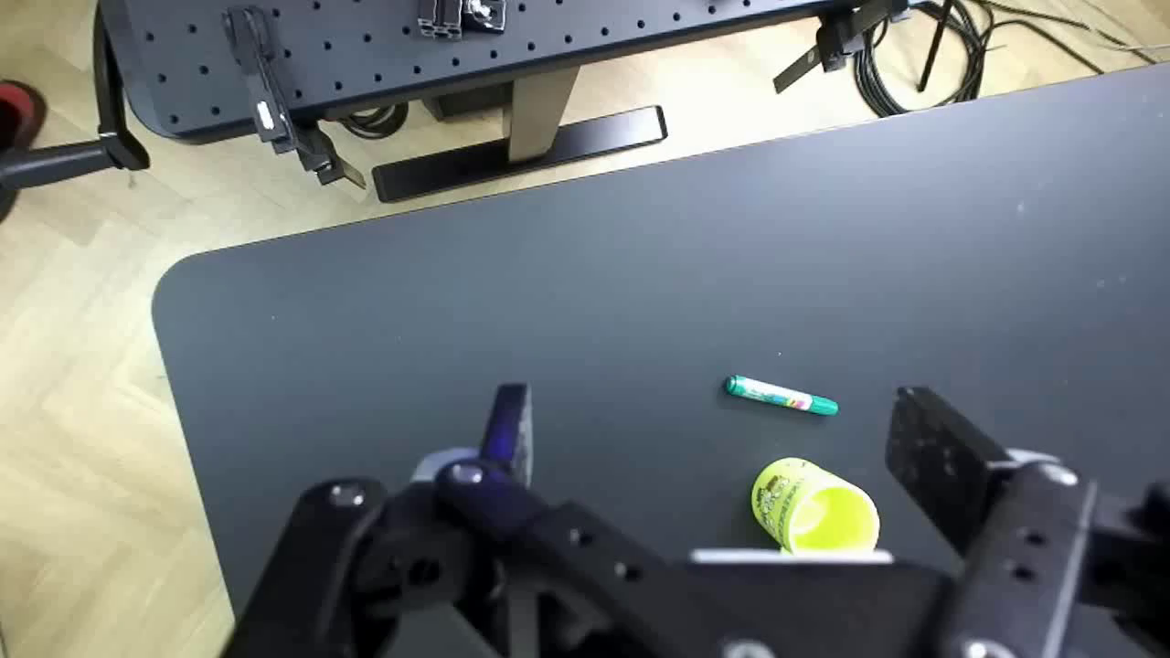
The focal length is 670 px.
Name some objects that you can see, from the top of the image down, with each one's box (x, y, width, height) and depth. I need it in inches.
1. green marker: [725, 376, 113, 40], 26.2 in
2. yellow cup: [751, 458, 128, 97], 27.5 in

